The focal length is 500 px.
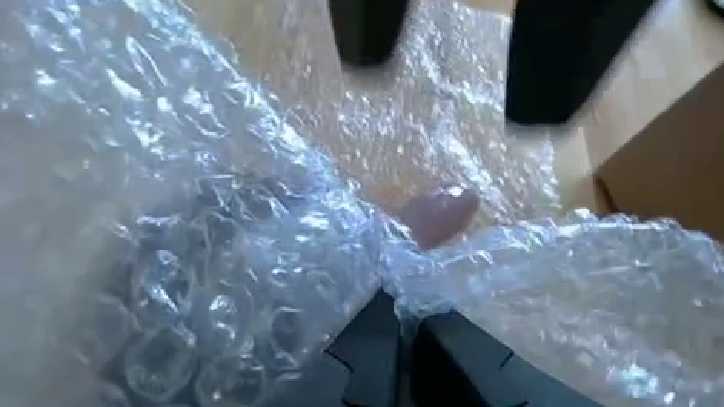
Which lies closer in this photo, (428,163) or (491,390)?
(491,390)

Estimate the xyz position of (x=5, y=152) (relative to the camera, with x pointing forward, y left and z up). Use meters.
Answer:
(0.191, 0.135, 0.019)

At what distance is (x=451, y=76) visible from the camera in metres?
0.28

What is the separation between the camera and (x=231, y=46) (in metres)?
0.24

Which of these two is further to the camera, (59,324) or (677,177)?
(677,177)

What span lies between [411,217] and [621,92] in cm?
19.8

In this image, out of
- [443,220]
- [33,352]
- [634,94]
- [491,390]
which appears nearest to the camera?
[491,390]

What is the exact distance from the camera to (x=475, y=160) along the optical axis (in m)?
0.26

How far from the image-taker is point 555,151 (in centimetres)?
28.2

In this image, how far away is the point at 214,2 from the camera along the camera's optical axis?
255 mm

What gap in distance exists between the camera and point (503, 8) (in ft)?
1.08

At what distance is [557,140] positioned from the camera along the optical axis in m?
0.29

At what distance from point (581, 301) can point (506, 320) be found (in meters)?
0.02

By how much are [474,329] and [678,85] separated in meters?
0.36

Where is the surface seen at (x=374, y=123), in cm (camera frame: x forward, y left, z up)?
(25.1, -0.6, 3.9)

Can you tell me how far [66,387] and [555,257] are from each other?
15.1 centimetres

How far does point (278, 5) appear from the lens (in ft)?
0.88

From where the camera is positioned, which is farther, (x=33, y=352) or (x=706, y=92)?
(x=706, y=92)

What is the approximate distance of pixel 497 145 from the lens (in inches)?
10.68

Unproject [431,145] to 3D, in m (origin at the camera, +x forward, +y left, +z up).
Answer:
(0.256, -0.035, 0.029)

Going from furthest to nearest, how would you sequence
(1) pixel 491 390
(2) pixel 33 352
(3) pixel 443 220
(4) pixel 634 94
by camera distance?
1. (4) pixel 634 94
2. (3) pixel 443 220
3. (2) pixel 33 352
4. (1) pixel 491 390
